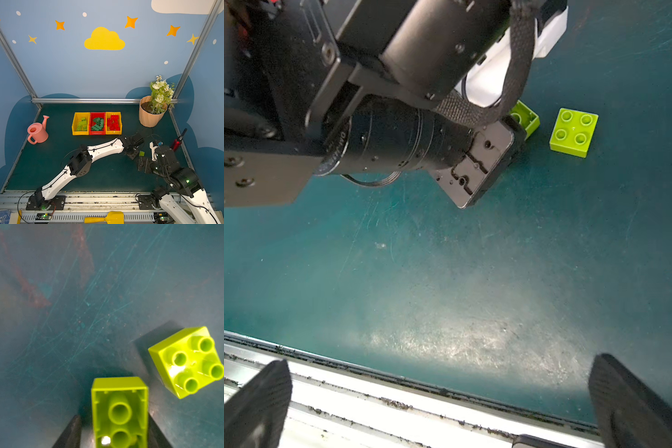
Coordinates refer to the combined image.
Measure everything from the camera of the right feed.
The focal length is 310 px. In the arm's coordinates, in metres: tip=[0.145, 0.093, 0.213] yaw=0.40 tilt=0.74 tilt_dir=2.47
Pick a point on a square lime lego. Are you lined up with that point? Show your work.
Square lime lego: pixel (573, 133)
Spot straight below the gripper: (523, 309)
Gap right in the picture: about 0.051 m
Gap up in the picture: about 0.144 m
Picture right, in the arm's axes = (cos(yaw), sin(yaw)) = (cos(0.40), sin(0.40)) = (0.921, 0.389)
Picture up, in the arm's axes = (-sin(yaw), cos(yaw)) = (-0.389, 0.921)
Move = gap right * picture right + gap up * picture up = 0.051 * (0.921, 0.389) + 0.144 * (-0.389, 0.921) = (-0.009, 0.152) m
Goal = tip + move = (0.145, 0.093) + (-0.009, 0.152) = (0.136, 0.245) m
Distance to move = sqrt((-0.009)^2 + 0.152^2) = 0.152 m
Lined up (within 0.02 m)? 0.152 >= 0.02, so no
